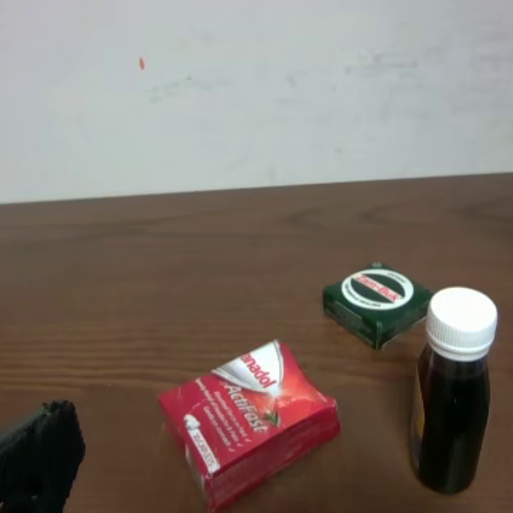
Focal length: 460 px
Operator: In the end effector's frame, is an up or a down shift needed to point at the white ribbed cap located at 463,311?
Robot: down
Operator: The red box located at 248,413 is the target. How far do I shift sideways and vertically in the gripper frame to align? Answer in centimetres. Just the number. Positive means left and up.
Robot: (2.2, -12.4)
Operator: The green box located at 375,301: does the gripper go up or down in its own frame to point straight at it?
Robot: down
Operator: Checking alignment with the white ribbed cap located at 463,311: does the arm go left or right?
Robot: right
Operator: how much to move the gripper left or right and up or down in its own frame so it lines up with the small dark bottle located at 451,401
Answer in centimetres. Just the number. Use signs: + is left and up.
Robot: (-7.7, -8.4)
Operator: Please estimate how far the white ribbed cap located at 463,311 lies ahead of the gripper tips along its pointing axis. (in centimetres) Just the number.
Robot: 10.5
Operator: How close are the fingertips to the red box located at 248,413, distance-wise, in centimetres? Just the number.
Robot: 17.8
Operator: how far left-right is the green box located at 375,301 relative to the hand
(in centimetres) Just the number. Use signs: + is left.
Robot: -6.7
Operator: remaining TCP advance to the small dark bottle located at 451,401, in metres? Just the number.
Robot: 0.095
